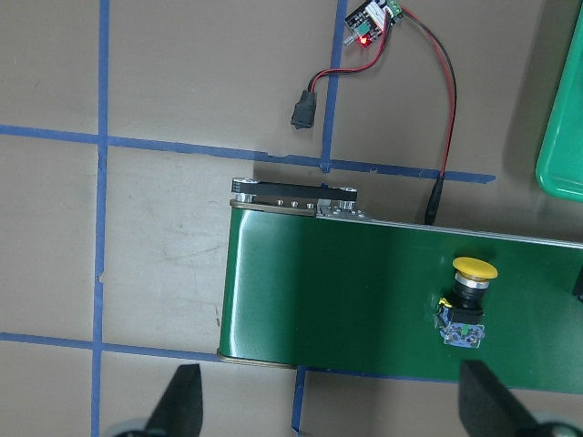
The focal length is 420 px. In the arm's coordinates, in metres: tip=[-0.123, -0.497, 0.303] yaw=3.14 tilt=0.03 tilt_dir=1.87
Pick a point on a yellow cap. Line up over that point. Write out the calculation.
Yellow cap: pixel (475, 269)
Where the gripper would land: (307, 246)
Error right in the picture ≈ 0.152 m
Error up in the picture ≈ -0.022 m
Picture right, in the arm's axes = (cos(yaw), sin(yaw)) = (cos(3.14), sin(3.14)) = (-1.000, 0.002)
Picture up, in the arm's axes = (-sin(yaw), cos(yaw)) = (-0.002, -1.000)
Move = error right × picture right + error up × picture up = 0.152 × (-1.000, 0.002) + (-0.022) × (-0.002, -1.000) = (-0.152, 0.022) m
Goal = tip + move = (-0.123, -0.497) + (-0.152, 0.022) = (-0.275, -0.475) m
Distance to move = √((-0.152)² + 0.022²) = 0.154 m
Lined up before moving (within 0.02 m)? 0.154 ≥ 0.02, so no
